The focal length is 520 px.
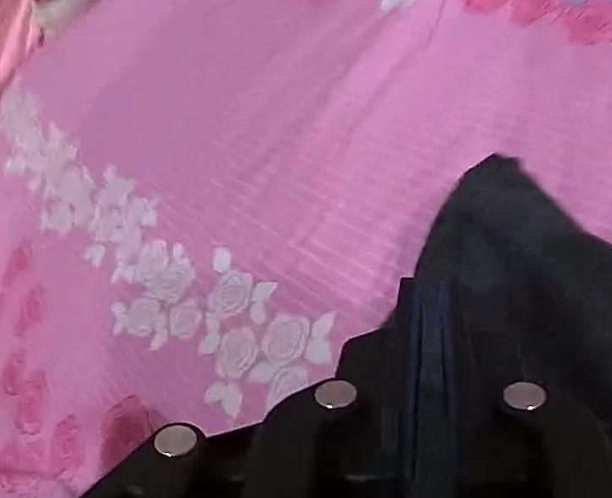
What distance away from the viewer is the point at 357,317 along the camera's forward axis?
0.22m

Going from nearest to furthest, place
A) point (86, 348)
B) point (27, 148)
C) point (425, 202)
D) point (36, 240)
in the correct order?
point (425, 202)
point (86, 348)
point (36, 240)
point (27, 148)

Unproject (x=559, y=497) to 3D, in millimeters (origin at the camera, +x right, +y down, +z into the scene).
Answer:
(31, 35, 59)

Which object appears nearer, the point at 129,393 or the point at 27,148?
the point at 129,393

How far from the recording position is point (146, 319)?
283 mm

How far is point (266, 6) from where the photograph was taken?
40.4 cm

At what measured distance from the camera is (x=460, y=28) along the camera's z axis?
28.6cm

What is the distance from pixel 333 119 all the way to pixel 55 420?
248 millimetres

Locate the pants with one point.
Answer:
(603,326)

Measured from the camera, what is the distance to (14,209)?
1.410ft

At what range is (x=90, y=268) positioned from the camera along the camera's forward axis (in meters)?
0.33

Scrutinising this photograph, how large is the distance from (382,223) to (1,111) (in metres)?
0.60

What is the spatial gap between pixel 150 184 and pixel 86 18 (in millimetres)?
445

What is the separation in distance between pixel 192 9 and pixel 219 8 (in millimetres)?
44

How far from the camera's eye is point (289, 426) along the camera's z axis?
3.20 inches

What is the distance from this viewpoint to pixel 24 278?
365mm

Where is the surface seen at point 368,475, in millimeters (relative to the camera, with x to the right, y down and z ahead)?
(8, 35, 75)

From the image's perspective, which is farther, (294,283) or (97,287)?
(97,287)
